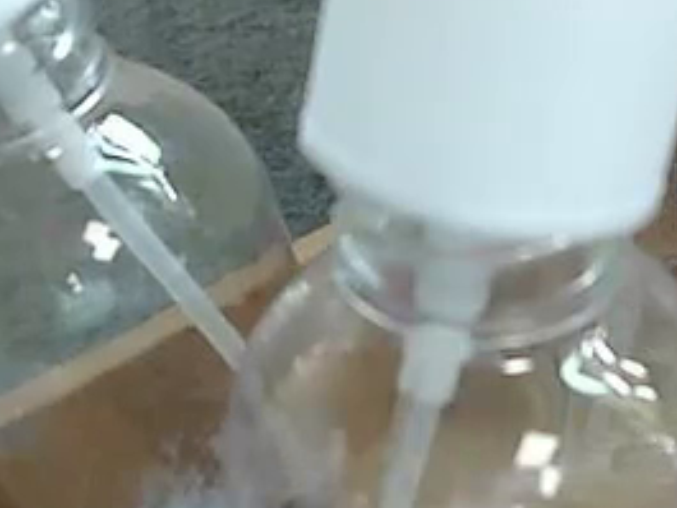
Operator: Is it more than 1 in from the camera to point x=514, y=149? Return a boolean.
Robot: true
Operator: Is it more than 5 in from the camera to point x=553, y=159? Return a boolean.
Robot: false
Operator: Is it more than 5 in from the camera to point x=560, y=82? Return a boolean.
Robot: false
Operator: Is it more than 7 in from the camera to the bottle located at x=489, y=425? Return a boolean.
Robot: false
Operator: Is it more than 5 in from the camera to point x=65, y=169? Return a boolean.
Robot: false
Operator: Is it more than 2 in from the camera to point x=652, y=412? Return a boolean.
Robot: true
